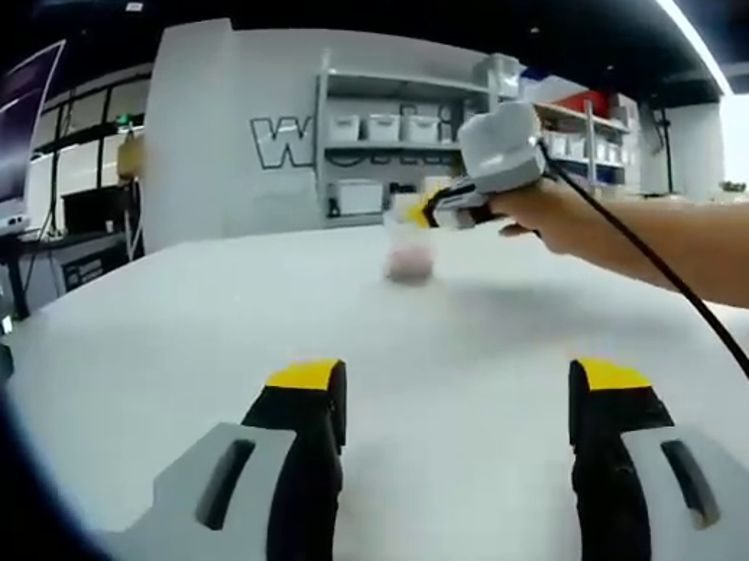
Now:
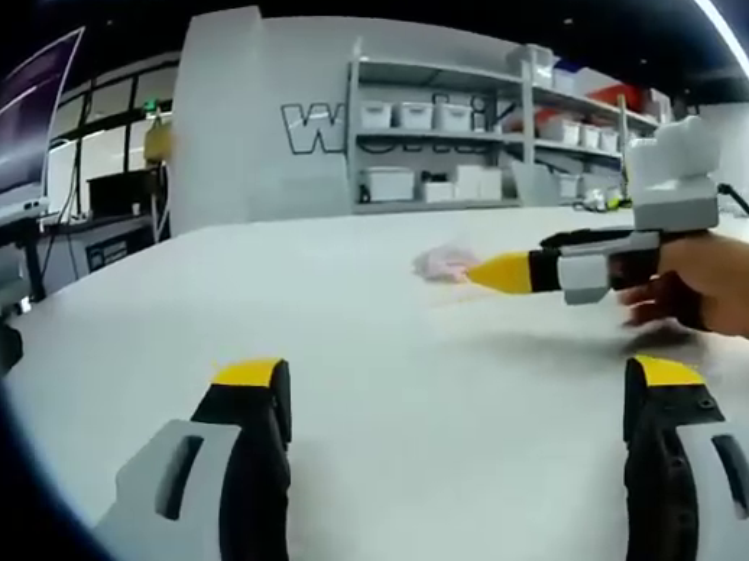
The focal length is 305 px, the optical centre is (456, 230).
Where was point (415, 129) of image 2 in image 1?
[383, 141]
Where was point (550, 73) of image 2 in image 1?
[516, 81]
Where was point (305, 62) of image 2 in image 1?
[275, 75]
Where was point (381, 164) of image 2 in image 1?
[349, 176]
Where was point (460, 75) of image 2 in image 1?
[427, 86]
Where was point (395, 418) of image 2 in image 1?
[378, 413]
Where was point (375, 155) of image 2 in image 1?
[343, 168]
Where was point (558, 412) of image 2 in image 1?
[529, 401]
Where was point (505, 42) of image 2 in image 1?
[472, 52]
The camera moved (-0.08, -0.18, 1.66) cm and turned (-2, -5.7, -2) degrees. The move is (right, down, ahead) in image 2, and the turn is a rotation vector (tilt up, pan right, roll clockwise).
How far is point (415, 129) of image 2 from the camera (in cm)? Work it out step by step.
Same point in image 1: (383, 141)
Lens distortion: small
Without the rotation = (383, 141) rotated by (2, 5.7, 2) degrees = (417, 129)
Parallax in x = 417 - 415 = 2 px, too small to triangulate
Depth ≈ 251.7 cm
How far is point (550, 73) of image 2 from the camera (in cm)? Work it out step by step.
Same point in image 1: (516, 81)
Lens distortion: too large to triangulate
Depth ≈ 319.9 cm
